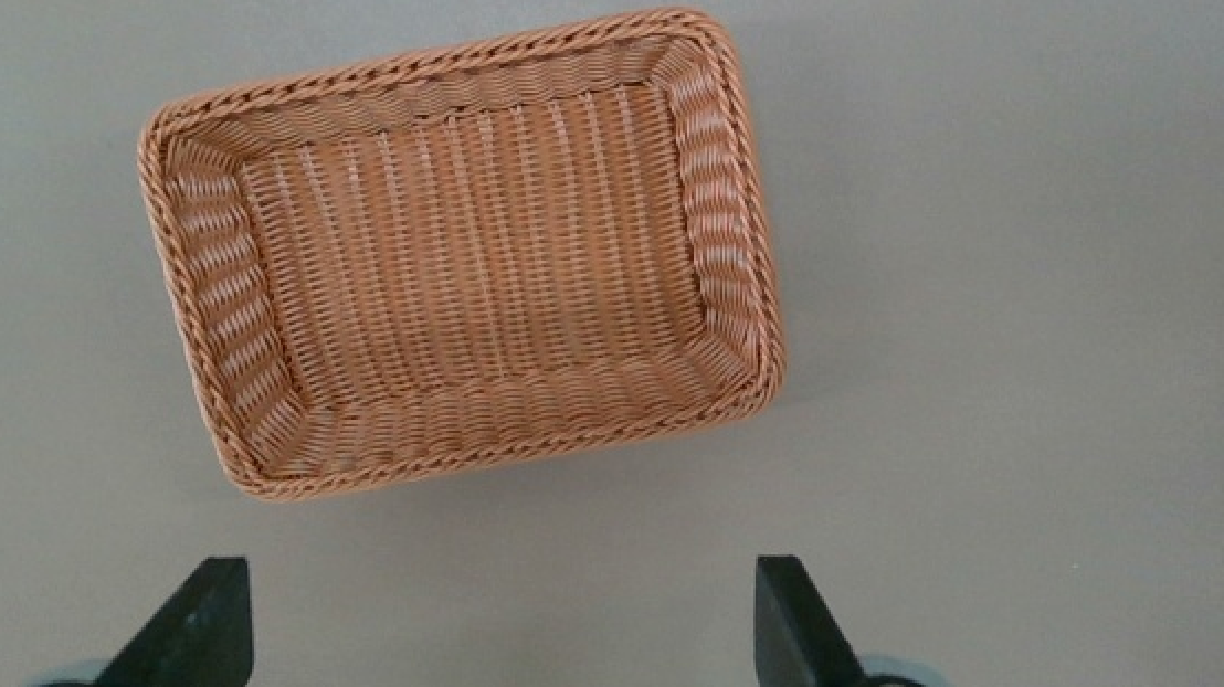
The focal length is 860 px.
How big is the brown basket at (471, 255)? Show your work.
True size ≈ 33.8 cm
Opposite edges: (175, 309), (760, 203)
Apparent size = √((760 - 175)² + (309 - 203)²) = 595 px
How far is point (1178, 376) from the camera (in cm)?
56.8
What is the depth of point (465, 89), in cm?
49.7
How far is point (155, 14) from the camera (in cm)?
52.3
